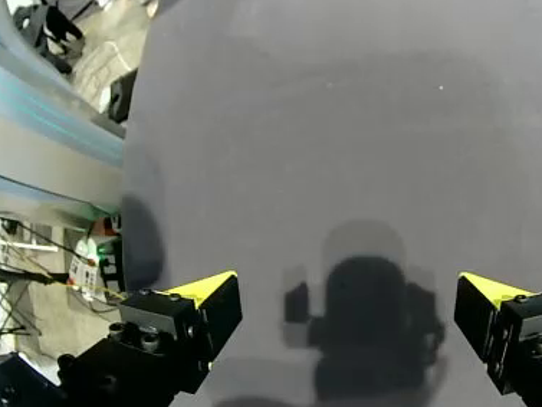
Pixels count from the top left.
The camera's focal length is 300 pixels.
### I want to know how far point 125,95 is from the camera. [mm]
922 mm.

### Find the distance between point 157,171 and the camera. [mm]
322 mm.

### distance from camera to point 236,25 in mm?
325 mm.

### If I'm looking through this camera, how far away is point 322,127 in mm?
270 mm.

